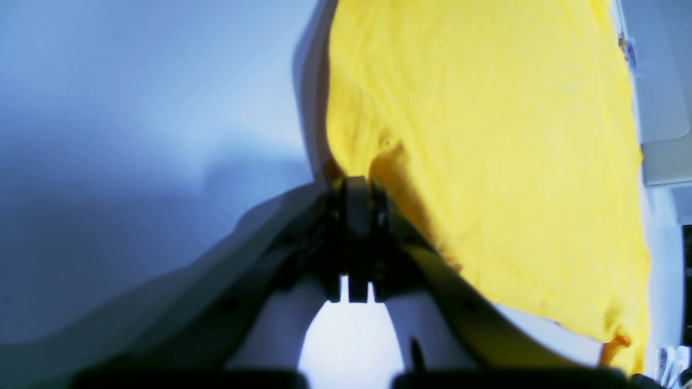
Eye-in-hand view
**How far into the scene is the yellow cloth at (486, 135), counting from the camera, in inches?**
7.8 inches

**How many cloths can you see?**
One cloth

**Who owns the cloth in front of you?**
I can't tell from the photo who owns the cloth.

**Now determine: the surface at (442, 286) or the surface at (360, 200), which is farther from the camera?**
the surface at (360, 200)

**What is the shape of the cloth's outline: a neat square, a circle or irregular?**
Irregular

